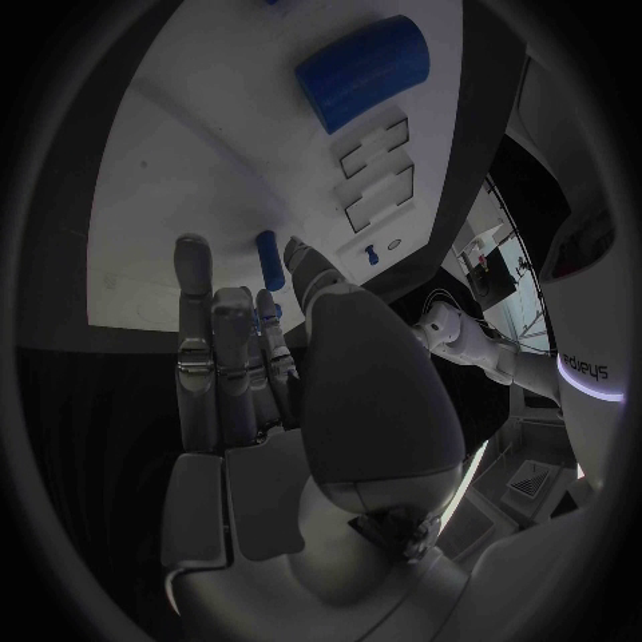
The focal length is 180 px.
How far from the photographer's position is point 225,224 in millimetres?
107

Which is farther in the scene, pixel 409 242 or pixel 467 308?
pixel 467 308

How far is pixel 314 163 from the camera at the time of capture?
0.335 feet

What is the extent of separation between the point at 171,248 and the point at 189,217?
1.01 inches

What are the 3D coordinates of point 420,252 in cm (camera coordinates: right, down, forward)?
(21.6, -11.4, 32.4)

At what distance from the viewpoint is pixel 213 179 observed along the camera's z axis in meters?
0.08

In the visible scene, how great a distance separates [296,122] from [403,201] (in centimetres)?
11.6

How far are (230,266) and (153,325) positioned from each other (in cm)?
12.4

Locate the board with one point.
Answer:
(174, 175)

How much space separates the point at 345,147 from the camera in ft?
0.32

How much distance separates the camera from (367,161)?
103 millimetres

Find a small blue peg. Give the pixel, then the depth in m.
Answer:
(268,258), 0.128 m

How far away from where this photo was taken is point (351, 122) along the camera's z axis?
8.3cm

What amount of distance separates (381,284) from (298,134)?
0.37m

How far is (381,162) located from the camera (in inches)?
4.13

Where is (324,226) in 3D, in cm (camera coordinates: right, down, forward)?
(0.8, -7.3, 16.5)

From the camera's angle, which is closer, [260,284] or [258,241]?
[258,241]

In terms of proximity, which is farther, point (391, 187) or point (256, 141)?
point (391, 187)

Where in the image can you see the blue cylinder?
[363, 70]

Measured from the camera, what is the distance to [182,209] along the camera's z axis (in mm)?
81
